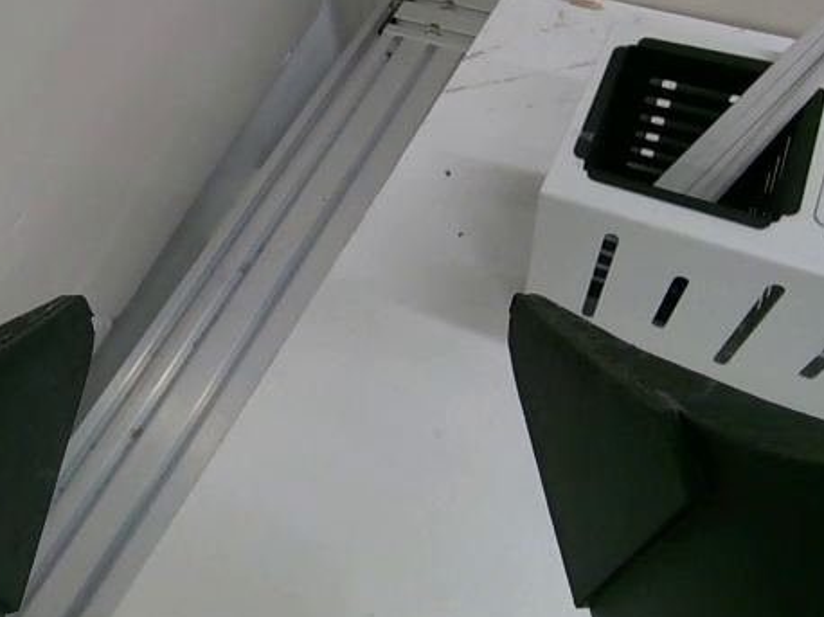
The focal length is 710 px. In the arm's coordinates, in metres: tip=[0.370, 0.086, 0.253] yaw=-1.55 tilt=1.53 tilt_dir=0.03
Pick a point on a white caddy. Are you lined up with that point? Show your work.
White caddy: at (677, 286)
Where the gripper would land if lowered vertically: (386, 558)
Gap right in the image ~ 0.135 m
Gap up in the image ~ 0.080 m
Image right, in the arm's axes = (cos(yaw), sin(yaw)) = (cos(-1.55), sin(-1.55)) = (0.021, -1.000)
Image up, in the arm's axes = (-sin(yaw), cos(yaw)) = (1.000, 0.021)
Move = gap right * image right + gap up * image up = 0.135 * (0.021, -1.000) + 0.080 * (1.000, 0.021) = (0.083, -0.133) m
Target = tip + move = (0.370, 0.086) + (0.083, -0.133) = (0.453, -0.047) m
Length of the move = sqrt(0.083**2 + (-0.133)**2) = 0.157 m
Lined up (within 0.02 m)? 0.157 >= 0.02, so no
